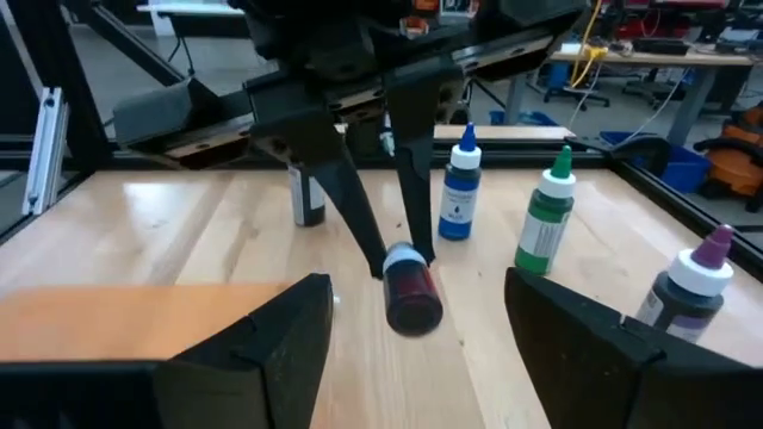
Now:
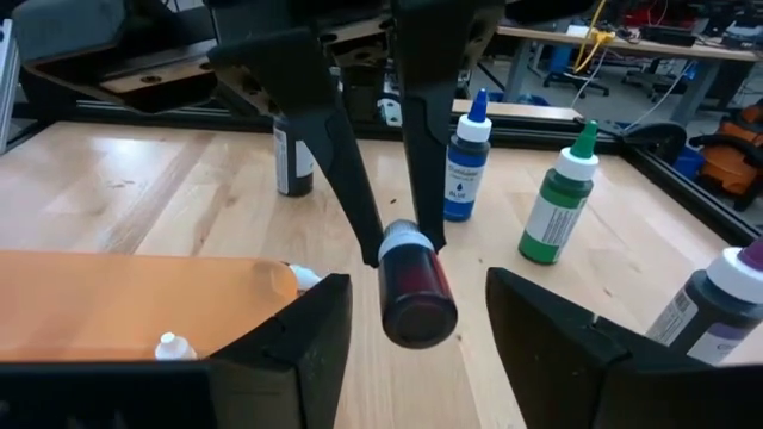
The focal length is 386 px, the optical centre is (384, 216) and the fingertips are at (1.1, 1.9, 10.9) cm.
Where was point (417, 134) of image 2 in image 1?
[407, 175]
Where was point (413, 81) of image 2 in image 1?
[400, 136]
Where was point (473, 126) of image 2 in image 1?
[464, 156]
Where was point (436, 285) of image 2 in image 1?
[426, 288]
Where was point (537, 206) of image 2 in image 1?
[526, 223]
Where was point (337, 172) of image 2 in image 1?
[347, 208]
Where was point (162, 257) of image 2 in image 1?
[199, 286]
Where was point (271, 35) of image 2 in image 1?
[295, 112]
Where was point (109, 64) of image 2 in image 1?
[171, 137]
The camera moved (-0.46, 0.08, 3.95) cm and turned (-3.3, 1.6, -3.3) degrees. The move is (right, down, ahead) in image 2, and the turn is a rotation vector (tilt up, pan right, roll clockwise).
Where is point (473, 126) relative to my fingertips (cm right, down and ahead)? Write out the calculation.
In image 1: (464, 156)
Lens distortion: small, but the shift is too small to rely on once the turn is undone
Estimated depth ≈ 30.7 cm
Right of the camera = (x − centre x) × depth ÷ focal length = (473 − 384) × 30.7 ÷ 386 = 7.1 cm
Down from the camera = (y − centre y) × depth ÷ focal length = (126 − 216) × 30.7 ÷ 386 = -7.2 cm
From the fingertips = (right, down, depth) − fingertips = (7.1, -7.2, 30.7) − (1.1, 1.9, 10.9) = (6.0, -9.1, 19.8) cm
Between the fingers? no
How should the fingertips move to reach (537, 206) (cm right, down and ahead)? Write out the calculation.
In image 1: (526, 223)
Lens distortion: small
Without the rotation = (526, 223) rotated by (3.3, -1.6, 3.3) degrees = (514, 209)
Parallax in x = 514 − 537 = -23 px
Pixels from centre = 514 − 384 = 130 px
Depth = (focal length × move right − pixels from centre × move ahead) ÷ parallax = (386 × (-0.46) − 130 × 3.95) ÷ (-23) = (-177.56 − 513.5) ÷ (-23) = -691.06 ÷ (-23) = 30.0 cm
Right of the camera = (x − centre x) × depth ÷ focal length = (537 − 384) × 30.0 ÷ 386 = 11.9 cm
Down from the camera = (y − centre y) × depth ÷ focal length = (206 − 216) × 30.0 ÷ 386 = -0.8 cm
From the fingertips = (right, down, depth) − fingertips = (11.9, -0.8, 30.0) − (1.1, 1.9, 10.9) = (10.8, -2.7, 19.1) cm
Between the fingers? no
